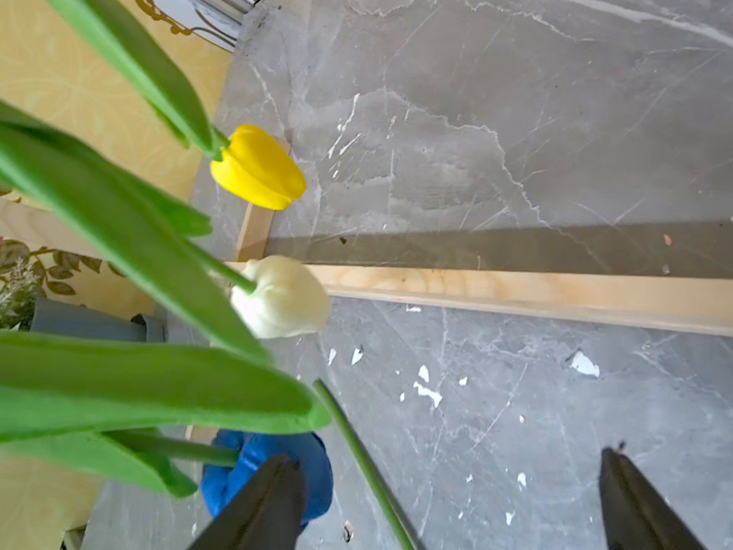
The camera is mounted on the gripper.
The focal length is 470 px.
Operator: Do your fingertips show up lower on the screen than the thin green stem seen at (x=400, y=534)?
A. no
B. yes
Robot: A.
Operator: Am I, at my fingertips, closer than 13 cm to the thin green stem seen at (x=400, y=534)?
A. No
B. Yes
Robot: A.
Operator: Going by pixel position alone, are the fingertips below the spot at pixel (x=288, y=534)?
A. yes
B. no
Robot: B.
